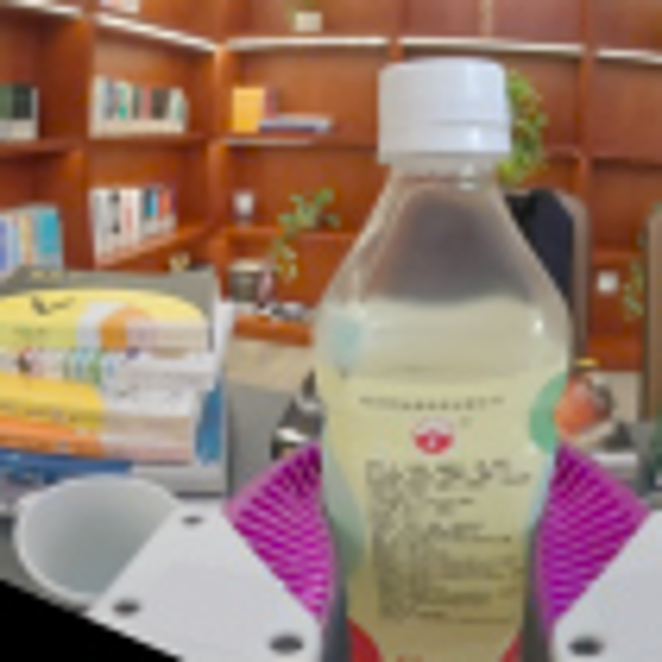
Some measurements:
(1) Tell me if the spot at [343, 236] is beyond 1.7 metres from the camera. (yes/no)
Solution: yes
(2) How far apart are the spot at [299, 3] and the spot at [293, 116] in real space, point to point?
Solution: Straight line: 0.52 metres.
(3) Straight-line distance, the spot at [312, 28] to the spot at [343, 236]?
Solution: That's roughly 0.92 metres.
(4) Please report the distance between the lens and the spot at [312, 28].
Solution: About 2.09 metres from the camera.
